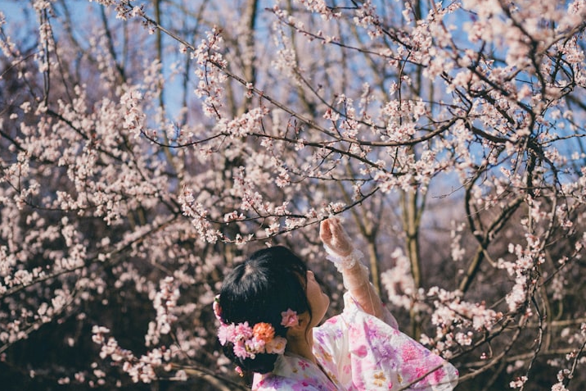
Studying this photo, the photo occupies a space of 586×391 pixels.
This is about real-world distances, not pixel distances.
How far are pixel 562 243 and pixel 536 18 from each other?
5.27 meters

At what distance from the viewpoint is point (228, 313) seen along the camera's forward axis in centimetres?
245

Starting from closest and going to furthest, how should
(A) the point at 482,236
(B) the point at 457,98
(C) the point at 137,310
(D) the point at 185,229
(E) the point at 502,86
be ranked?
(E) the point at 502,86 → (B) the point at 457,98 → (A) the point at 482,236 → (D) the point at 185,229 → (C) the point at 137,310

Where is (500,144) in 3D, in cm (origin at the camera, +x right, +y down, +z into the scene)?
(77, -19, 244)

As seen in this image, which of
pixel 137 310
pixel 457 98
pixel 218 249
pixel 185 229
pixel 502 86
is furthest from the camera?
pixel 137 310

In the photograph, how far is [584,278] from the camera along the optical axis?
18.5 ft

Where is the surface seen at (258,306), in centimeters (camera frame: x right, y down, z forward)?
(-13, 41, 241)

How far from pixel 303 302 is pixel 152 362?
1.22 meters

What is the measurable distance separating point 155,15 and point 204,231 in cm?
361

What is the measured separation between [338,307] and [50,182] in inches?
200

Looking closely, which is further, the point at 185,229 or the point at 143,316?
the point at 143,316

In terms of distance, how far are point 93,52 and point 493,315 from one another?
4.97 m

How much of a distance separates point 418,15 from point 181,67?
2292mm

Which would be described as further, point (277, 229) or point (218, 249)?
point (218, 249)

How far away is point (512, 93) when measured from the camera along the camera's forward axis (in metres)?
2.22

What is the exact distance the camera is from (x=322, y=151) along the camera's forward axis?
9.01 ft

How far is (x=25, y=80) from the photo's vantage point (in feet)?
12.9

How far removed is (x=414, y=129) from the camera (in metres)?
2.58

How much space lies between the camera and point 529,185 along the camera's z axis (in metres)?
2.41

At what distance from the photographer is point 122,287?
7.96m

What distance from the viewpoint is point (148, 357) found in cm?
343

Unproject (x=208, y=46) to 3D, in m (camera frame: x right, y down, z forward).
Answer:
(-0.34, -0.59, 2.62)

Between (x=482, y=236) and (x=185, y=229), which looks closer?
(x=482, y=236)
